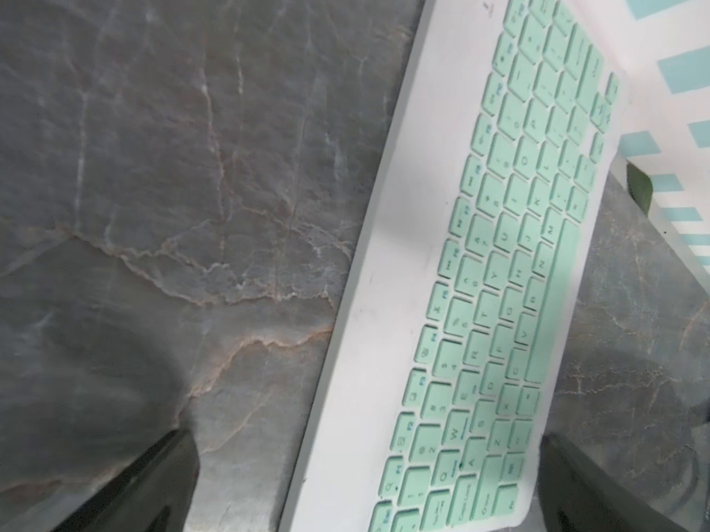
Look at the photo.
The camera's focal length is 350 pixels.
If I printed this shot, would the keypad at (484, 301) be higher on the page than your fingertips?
Yes.
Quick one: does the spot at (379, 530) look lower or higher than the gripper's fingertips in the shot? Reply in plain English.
The spot at (379, 530) is lower in the shot.
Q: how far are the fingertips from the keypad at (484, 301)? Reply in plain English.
It measures 91 mm.
